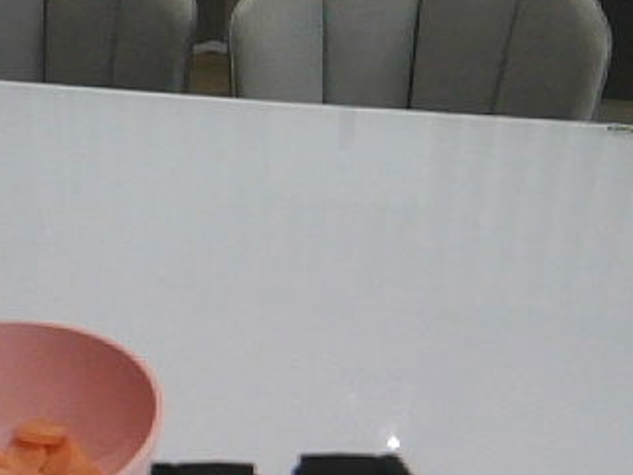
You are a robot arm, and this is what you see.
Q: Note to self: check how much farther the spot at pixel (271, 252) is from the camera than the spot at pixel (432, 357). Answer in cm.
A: The gap is 10.6 cm.
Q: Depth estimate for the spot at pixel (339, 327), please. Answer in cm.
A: About 53.0 cm from the camera.
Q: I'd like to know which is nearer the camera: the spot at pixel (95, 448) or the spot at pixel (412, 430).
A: The spot at pixel (95, 448) is closest.
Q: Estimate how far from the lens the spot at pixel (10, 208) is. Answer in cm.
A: 65.3 cm from the camera.
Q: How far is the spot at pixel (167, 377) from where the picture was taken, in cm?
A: About 47.4 cm.
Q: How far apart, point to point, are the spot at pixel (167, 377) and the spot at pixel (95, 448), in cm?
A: It's about 8.8 cm.
